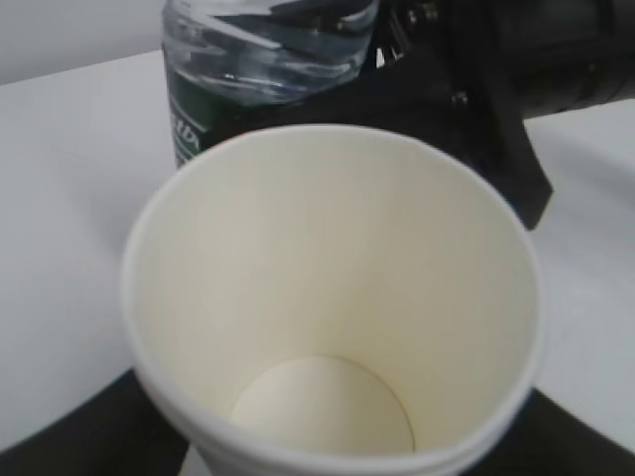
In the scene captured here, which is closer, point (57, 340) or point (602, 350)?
point (57, 340)

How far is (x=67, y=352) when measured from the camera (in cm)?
20.6

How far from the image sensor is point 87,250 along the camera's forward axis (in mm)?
250

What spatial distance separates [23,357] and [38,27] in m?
0.28

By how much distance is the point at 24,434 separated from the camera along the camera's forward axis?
17.9 centimetres

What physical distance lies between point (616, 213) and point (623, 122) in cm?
15.9

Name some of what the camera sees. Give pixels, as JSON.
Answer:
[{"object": "cup", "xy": [337, 308]}]

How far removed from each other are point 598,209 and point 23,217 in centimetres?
35.8

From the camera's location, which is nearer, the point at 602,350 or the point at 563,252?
the point at 602,350

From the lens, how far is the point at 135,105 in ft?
1.19

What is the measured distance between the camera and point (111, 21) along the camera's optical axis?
1.359 feet

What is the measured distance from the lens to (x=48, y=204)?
0.895ft

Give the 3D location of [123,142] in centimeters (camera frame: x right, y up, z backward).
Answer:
(-12.9, 5.3, -32.6)

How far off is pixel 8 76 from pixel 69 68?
4.7cm

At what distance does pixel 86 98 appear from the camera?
0.36 metres

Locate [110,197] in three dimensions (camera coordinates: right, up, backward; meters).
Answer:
(-0.119, 0.014, -0.283)

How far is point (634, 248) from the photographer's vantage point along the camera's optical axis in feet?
1.02

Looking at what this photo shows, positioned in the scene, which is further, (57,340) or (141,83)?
(141,83)
